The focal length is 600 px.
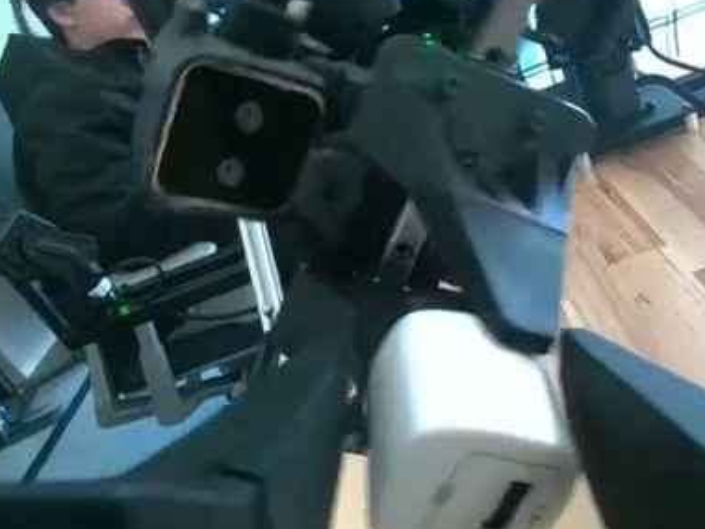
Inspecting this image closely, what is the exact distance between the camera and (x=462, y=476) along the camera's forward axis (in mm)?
88

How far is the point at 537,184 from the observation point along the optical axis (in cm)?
14.2

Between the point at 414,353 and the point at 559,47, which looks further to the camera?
the point at 559,47

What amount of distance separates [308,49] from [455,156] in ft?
0.233

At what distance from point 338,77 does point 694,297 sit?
298mm

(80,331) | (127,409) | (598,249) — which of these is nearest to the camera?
(598,249)

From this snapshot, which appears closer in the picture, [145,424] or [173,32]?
[173,32]

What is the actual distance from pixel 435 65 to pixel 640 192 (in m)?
0.416

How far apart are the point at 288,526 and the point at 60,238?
664 mm

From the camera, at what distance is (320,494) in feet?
0.279

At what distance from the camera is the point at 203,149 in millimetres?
177

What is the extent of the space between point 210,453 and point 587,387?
0.056m

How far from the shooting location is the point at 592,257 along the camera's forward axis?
1.458 feet

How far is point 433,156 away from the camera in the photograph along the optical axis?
133mm

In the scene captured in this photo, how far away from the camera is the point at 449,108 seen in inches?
5.58

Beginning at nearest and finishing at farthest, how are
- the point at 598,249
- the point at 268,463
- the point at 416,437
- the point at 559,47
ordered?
the point at 268,463
the point at 416,437
the point at 559,47
the point at 598,249

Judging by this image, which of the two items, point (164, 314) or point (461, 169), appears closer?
point (461, 169)

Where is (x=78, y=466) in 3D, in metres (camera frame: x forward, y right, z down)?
(2.079, -0.895, 0.665)

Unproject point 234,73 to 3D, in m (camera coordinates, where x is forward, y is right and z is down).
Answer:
(0.169, -0.032, -0.053)

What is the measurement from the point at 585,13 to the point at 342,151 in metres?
0.078

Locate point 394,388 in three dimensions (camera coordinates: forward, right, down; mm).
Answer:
(96, 7, 20)

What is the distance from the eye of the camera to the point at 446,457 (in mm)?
87

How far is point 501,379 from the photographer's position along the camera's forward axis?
0.312 feet
